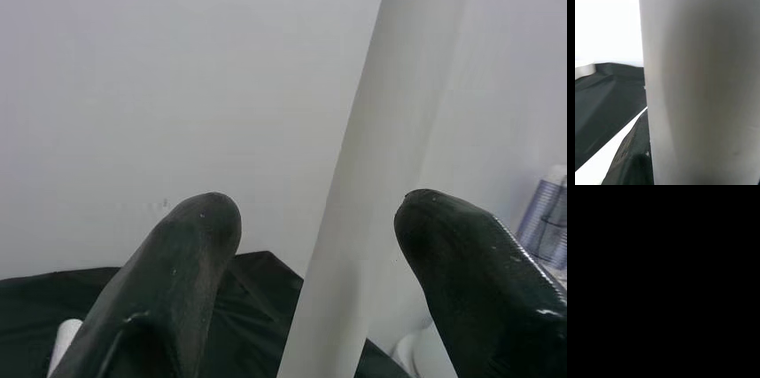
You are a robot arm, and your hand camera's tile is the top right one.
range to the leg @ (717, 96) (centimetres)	4.7
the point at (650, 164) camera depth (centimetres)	6.5
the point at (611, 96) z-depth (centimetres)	34.3
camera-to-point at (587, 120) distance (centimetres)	26.8
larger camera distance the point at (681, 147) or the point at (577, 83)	point at (577, 83)
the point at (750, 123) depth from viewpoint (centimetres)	5.0
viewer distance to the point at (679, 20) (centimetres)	4.3
